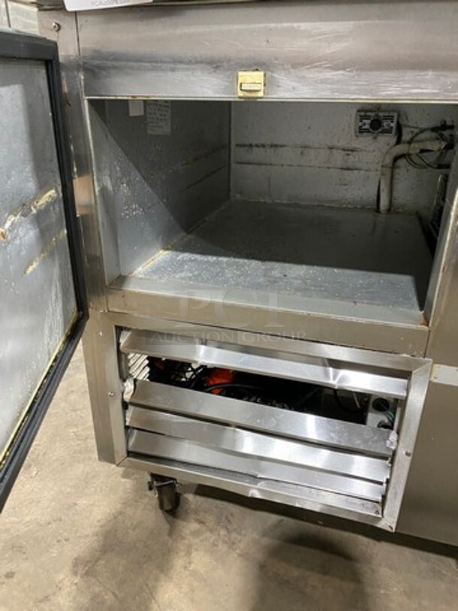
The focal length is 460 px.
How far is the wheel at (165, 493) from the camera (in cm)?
97.1
